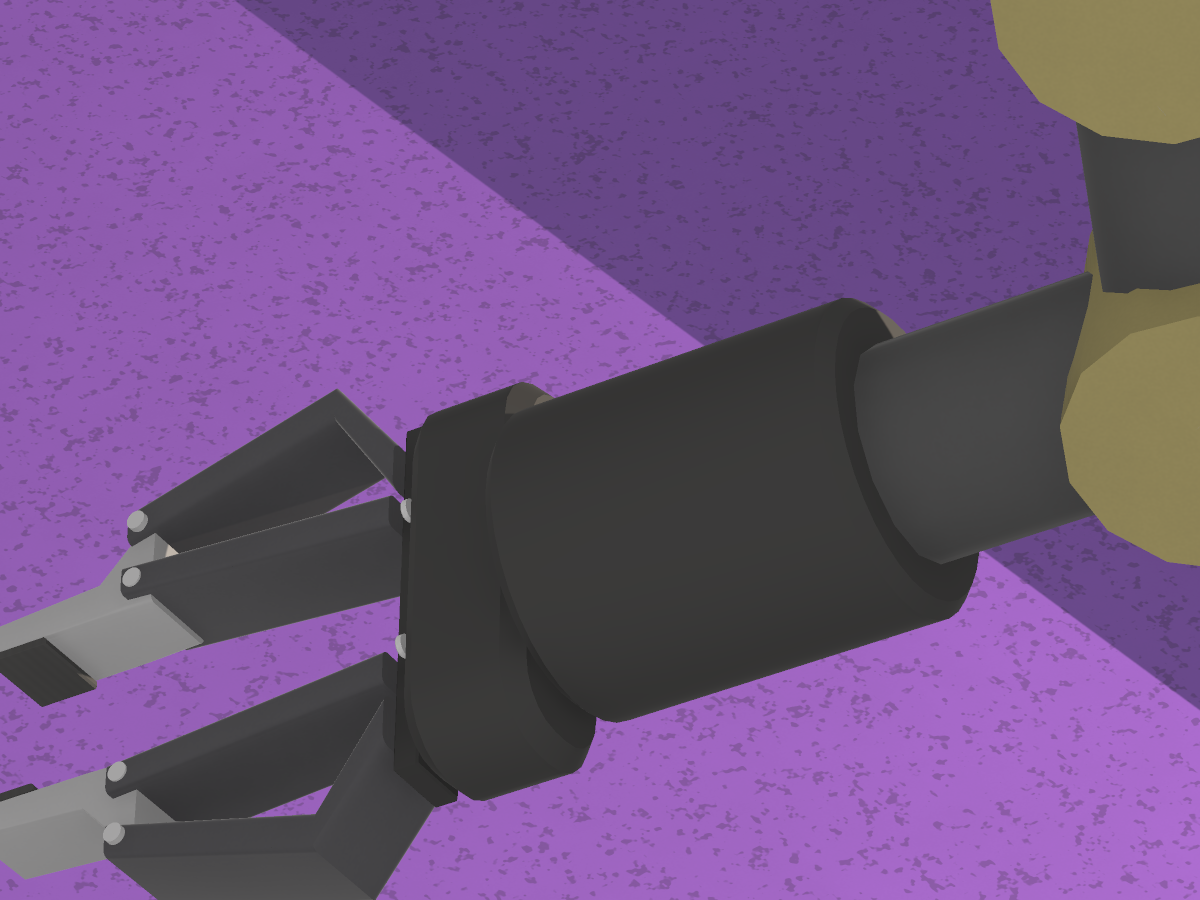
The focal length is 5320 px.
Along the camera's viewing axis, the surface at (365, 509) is 1112mm out.
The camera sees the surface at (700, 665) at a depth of 1060mm.
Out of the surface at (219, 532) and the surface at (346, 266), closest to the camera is the surface at (219, 532).
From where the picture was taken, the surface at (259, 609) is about 1139mm away.
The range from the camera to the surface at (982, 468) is 1030mm.
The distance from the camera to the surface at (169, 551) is 1150mm.
